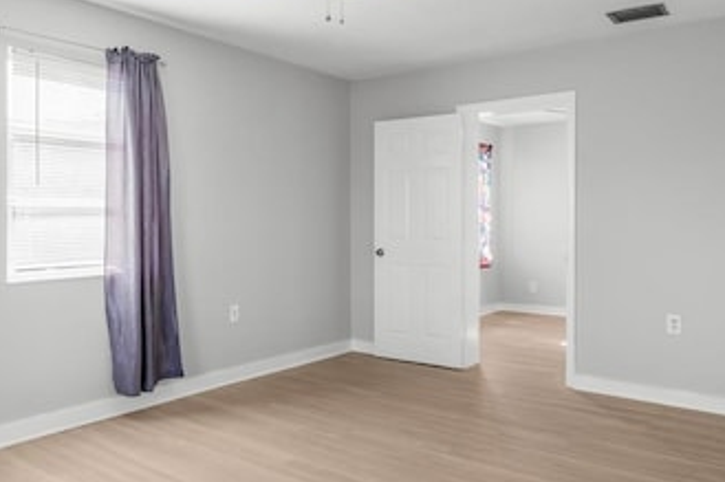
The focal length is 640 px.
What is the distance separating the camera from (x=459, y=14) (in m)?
4.13

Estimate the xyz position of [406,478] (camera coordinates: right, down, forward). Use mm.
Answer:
(187, 1129, 3087)

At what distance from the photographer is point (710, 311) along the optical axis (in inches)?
176

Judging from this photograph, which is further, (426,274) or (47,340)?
(426,274)

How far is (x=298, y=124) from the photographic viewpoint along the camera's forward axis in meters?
5.41

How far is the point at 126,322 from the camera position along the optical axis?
3.79 m

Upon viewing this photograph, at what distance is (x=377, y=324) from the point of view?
19.2 ft

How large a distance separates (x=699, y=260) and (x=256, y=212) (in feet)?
10.1

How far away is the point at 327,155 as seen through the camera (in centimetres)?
578

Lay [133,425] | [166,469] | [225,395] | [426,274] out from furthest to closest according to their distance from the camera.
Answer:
1. [426,274]
2. [225,395]
3. [133,425]
4. [166,469]

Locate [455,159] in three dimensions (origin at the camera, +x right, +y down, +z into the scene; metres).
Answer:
(0.73, -0.68, 5.42)

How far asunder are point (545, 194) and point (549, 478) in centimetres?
584

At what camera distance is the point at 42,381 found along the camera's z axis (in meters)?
3.43

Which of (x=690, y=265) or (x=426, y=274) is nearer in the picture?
(x=690, y=265)

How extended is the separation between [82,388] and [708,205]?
415cm

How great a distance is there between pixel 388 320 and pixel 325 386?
1.21m

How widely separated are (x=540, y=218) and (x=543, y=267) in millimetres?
625

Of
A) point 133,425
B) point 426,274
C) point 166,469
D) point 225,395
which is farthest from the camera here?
point 426,274

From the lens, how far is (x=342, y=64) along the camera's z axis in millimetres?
5395

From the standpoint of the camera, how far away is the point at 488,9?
4.07 metres

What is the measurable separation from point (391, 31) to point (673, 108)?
1957 mm

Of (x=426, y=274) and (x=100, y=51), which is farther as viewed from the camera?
(x=426, y=274)

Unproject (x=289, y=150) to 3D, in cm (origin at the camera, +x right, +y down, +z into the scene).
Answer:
(-64, -76, 531)
